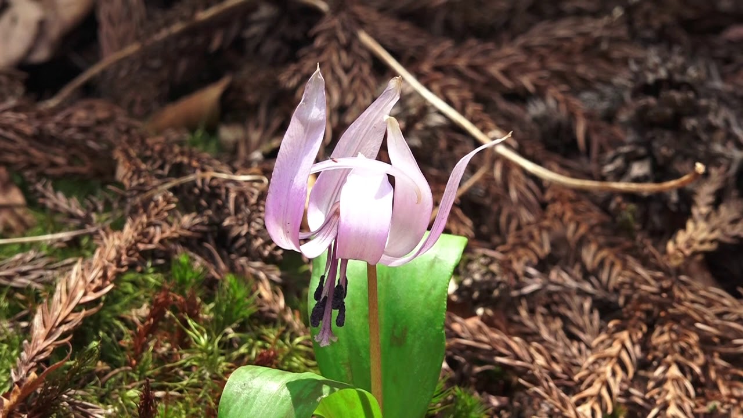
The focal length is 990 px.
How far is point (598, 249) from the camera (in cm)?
30.7
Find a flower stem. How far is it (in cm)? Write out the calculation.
Location: (374, 335)
Opposite edges: (371, 264), (379, 408)
Apparent span = √((379 − 371)² + (408 − 264)²) = 144 px
Actual span ≈ 3.3 cm
Distance = focal length × actual span / apparent span = 990 × 3.3 / 144 = 22.7 cm
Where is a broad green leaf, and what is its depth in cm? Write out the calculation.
Location: (397, 327)
Opposite edges: (369, 389), (442, 235)
Apparent span = √((442 − 369)² + (389 − 235)²) = 170 px
Actual span ≈ 4.1 cm
Distance = focal length × actual span / apparent span = 990 × 4.1 / 170 = 23.9 cm
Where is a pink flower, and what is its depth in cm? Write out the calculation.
Location: (352, 195)
Opposite edges: (334, 340), (392, 79)
Apparent span = √((392 − 334)² + (340 − 79)²) = 267 px
Actual span ≈ 5.6 cm
Distance = focal length × actual span / apparent span = 990 × 5.6 / 267 = 20.8 cm
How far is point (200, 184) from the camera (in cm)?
28.9
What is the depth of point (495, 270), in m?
0.29
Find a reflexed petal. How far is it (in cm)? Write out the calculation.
Location: (295, 165)
Opposite edges: (277, 244), (318, 68)
Apparent span = √((318 − 277)² + (244 − 68)²) = 181 px
Actual span ≈ 3.8 cm
Distance = focal length × actual span / apparent span = 990 × 3.8 / 181 = 20.8 cm
